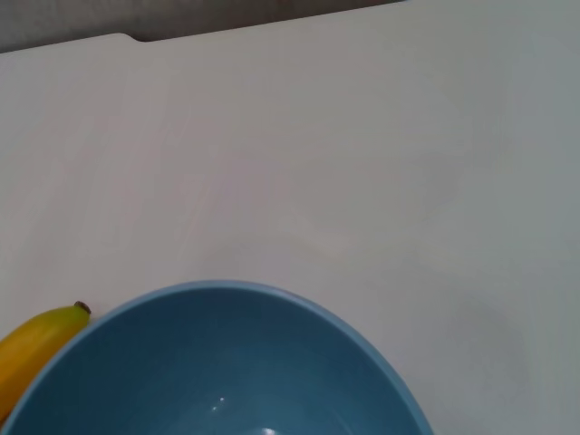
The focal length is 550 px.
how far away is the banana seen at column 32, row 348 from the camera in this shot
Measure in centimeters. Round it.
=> 35 cm.
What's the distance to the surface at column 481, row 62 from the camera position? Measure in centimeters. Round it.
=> 41 cm.
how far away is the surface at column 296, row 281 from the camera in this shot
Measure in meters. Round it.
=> 0.35 m.
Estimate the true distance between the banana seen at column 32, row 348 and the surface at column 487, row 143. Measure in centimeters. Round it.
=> 32 cm.
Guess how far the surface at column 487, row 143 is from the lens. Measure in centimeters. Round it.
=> 37 cm.
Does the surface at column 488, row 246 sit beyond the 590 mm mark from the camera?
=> Nope.
